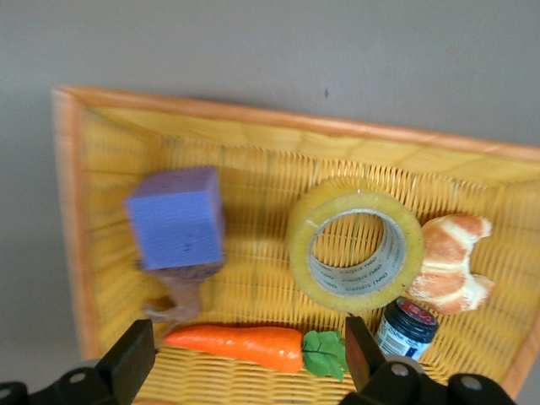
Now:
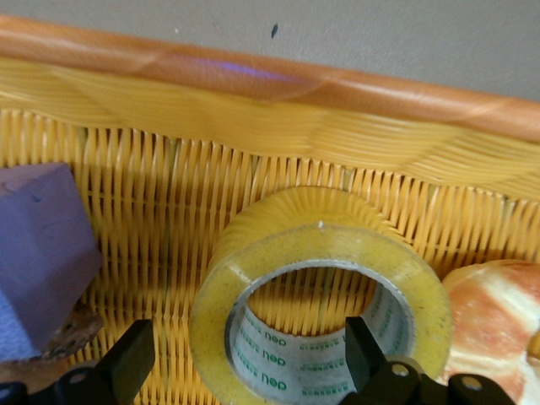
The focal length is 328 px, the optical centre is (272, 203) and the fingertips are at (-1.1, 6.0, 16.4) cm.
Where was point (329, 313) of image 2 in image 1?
[355, 253]
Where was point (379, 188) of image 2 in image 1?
[383, 176]
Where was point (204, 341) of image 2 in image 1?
[297, 256]
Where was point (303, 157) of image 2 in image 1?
[341, 159]
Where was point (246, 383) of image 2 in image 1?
[317, 281]
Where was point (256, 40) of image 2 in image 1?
[317, 99]
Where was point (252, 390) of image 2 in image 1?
[320, 284]
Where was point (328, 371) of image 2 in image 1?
[358, 281]
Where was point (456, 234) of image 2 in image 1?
[427, 202]
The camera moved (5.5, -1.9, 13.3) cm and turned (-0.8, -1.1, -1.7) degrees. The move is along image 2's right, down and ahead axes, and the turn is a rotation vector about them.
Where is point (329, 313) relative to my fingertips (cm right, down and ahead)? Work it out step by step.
Same point in image 1: (355, 253)
Lens distortion: small
Without the rotation = (355, 253) rotated by (0.8, 1.1, 1.7) degrees = (360, 251)
Disparity in y = 251 - 313 = -62 px
Pixels from centre = 251 - 203 = 48 px
Depth = (focal length × move down - pixels from centre × move ahead) / disparity = (328 × (-1.9) - 48 × 13.3) / (-62) = (-623.2 - 638.4) / (-62) = -1261.6 / (-62) = 20.3 cm
Right of the camera = (x - centre x) × depth / focal length = (329 - 272) × 20.3 / 328 = 3.5 cm
Down from the camera = (y - centre y) × depth / focal length = (313 - 203) × 20.3 / 328 = 6.8 cm
Offset = (right, down, depth) - fingertips = (3.5, 6.8, 20.3) - (-1.1, 6.0, 16.4) = (4.6, 0.8, 3.9) cm
Between the fingers? no
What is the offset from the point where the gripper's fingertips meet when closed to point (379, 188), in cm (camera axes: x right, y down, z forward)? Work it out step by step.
Same point in image 1: (383, 176)
Lens distortion: small, but the shift is too small to rely on once the turn is undone
Depth by eye ≈ 16.9 cm
Right of the camera = (x - centre x) × depth / focal length = (379 - 272) × 16.9 / 328 = 5.5 cm
Down from the camera = (y - centre y) × depth / focal length = (188 - 203) × 16.9 / 328 = -0.8 cm
Offset = (right, down, depth) - fingertips = (5.5, -0.8, 16.9) - (-1.1, 6.0, 16.4) = (6.6, -6.8, 0.5) cm
Between the fingers? no
